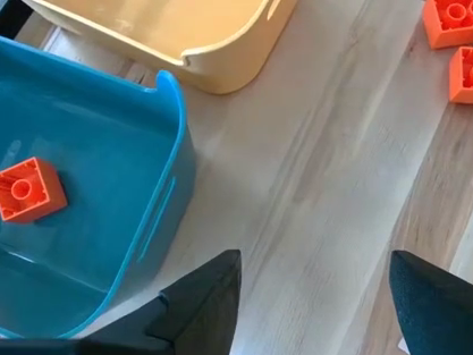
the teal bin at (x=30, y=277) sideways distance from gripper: left: 18.0 cm
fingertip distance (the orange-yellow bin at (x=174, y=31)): 24.7 cm
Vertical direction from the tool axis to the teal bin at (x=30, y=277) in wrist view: down
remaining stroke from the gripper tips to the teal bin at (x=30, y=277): 11.1 cm
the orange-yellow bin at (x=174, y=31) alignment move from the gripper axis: left: 9.8 cm, up: 8.5 cm
